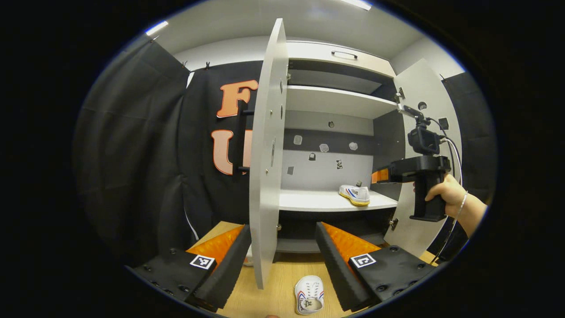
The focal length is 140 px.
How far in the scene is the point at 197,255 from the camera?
0.07 m

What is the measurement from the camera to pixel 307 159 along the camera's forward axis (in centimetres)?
75.3

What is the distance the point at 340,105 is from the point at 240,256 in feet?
2.30

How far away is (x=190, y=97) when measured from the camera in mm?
868

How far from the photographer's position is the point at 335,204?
0.50 m

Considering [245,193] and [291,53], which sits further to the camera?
[245,193]

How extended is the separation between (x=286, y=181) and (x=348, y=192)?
34.9cm

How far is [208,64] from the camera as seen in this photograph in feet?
3.07

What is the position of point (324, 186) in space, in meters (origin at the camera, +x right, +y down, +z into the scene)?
(0.238, 0.173, 0.758)

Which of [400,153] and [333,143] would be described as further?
[333,143]

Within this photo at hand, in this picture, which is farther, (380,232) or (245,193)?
(245,193)

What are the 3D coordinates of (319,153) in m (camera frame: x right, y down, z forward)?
(0.197, -0.037, 0.746)

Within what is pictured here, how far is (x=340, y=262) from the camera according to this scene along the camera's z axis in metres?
0.07

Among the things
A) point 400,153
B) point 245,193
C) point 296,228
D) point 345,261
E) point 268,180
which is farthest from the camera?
point 245,193

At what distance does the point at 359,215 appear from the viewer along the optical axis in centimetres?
72.7

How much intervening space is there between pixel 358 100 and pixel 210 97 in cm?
97.7

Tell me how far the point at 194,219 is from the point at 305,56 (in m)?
1.27

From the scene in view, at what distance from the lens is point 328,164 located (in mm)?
746

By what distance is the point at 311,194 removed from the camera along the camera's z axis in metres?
0.65

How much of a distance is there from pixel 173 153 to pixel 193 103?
0.47 metres

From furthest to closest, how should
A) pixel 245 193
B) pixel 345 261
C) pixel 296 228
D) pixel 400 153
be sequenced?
pixel 245 193 > pixel 296 228 > pixel 400 153 > pixel 345 261

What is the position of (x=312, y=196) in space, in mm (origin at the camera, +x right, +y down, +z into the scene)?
(137, 192, 611)

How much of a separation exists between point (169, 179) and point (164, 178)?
0.158 feet
